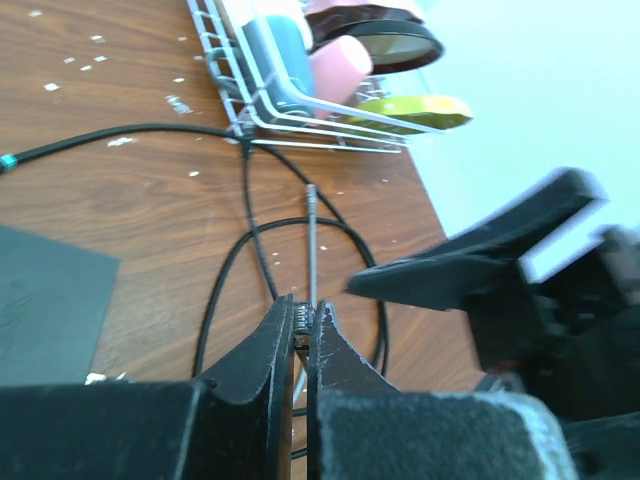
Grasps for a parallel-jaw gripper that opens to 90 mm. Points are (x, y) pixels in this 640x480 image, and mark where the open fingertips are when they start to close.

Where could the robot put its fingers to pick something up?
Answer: [[293, 207], [321, 219]]

